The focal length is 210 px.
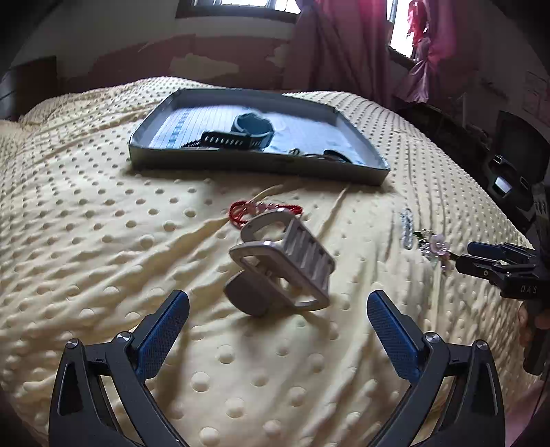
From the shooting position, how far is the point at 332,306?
125 millimetres

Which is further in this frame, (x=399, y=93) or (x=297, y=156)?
(x=399, y=93)

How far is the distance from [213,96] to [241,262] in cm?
38.5

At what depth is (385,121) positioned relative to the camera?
1.492ft

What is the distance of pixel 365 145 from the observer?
322mm

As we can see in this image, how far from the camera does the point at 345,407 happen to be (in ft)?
0.261

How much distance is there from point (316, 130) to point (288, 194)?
0.217m

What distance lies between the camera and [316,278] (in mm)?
107

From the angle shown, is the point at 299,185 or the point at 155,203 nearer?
the point at 155,203

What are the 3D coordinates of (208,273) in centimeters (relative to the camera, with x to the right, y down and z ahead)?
(-4.4, 2.7, 12.8)

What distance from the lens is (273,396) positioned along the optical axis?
8.1 cm

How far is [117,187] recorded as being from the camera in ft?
0.508

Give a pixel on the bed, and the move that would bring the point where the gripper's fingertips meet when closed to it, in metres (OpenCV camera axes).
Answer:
(102, 240), offset (-0.122, -0.028, -0.019)

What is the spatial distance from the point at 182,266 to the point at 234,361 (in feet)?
0.222

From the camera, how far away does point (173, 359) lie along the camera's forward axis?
8.8cm

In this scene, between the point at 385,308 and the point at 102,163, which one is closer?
the point at 385,308

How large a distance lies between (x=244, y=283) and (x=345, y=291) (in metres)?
0.067

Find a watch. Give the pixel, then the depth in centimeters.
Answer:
[240,134], 19.9 centimeters

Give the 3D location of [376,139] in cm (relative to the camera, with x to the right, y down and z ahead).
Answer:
(21.2, -19.5, 38.1)
